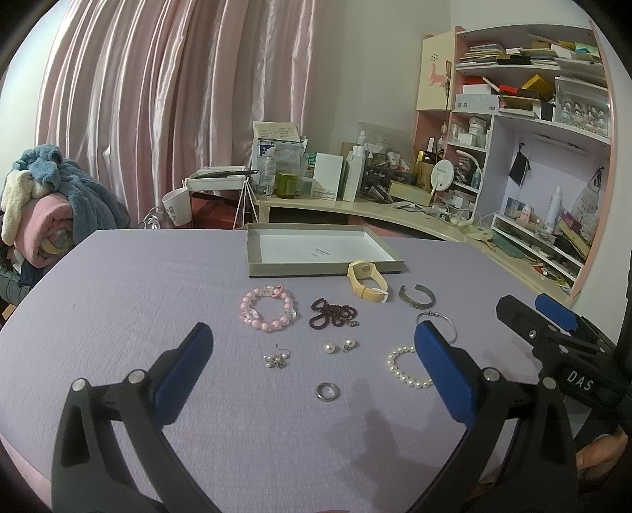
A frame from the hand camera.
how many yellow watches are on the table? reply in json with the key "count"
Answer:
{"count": 1}
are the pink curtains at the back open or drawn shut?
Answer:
the pink curtains are drawn shut.
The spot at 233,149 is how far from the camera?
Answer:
104.6 cm
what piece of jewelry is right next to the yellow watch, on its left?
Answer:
a dark beaded necklace or bracelet is lying just to the left of the yellow watch.
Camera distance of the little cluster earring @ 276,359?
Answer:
24.9 cm
